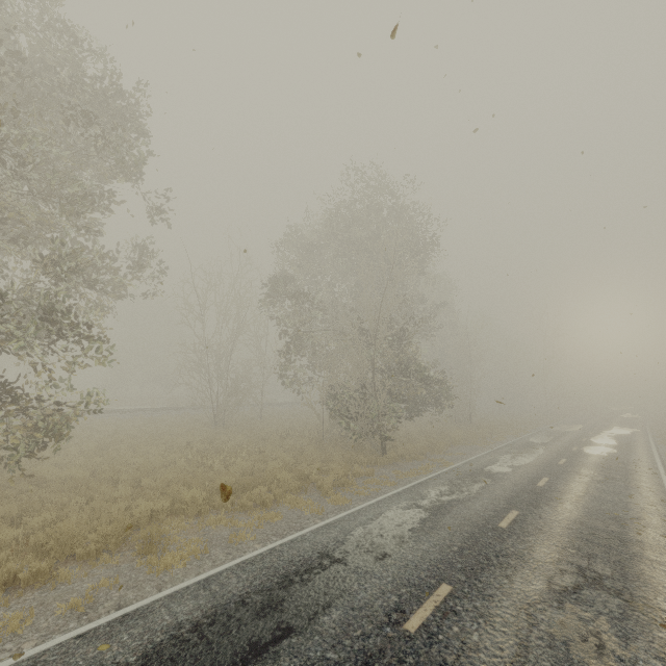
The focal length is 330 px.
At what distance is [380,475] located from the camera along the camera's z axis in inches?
558

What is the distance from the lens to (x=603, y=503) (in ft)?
35.4

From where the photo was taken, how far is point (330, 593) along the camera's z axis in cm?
573

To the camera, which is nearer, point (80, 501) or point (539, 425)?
point (80, 501)

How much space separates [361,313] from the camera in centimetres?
2025

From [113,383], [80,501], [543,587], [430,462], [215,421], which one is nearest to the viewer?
[543,587]

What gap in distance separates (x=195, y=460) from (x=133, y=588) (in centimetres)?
817

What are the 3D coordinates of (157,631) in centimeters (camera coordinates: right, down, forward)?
(-255, 433, 484)

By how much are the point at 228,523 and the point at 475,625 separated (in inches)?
251

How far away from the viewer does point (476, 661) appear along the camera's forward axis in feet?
14.5

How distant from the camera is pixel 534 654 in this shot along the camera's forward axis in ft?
15.0

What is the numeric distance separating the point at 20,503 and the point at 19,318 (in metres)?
6.31

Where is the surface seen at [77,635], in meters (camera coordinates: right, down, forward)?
(-3.67, 4.34, 4.79)

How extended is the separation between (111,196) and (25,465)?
35.6ft

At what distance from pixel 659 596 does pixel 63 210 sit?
54.1 feet

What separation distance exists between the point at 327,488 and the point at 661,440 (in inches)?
1141

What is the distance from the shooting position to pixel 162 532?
7559 mm

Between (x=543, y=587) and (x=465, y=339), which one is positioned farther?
(x=465, y=339)

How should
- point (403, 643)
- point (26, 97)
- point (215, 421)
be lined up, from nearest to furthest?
point (403, 643)
point (26, 97)
point (215, 421)

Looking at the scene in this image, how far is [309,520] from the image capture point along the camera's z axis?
9.30 meters

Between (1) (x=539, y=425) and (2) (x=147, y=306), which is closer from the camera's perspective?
(1) (x=539, y=425)

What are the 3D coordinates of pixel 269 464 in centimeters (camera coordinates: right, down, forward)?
(-269, 554, 1402)
